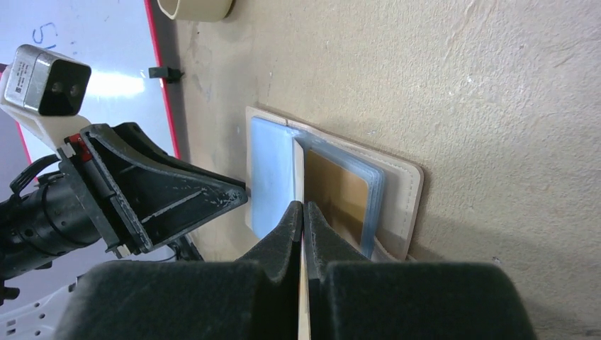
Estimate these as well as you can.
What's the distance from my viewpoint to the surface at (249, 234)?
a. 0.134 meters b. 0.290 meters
b
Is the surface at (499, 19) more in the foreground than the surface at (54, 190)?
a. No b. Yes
b
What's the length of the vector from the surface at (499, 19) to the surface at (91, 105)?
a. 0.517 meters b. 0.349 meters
a
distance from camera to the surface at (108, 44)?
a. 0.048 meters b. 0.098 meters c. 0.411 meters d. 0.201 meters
c
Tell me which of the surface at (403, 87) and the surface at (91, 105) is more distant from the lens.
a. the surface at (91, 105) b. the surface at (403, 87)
a
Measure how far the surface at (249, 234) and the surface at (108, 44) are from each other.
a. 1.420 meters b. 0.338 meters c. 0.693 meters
b
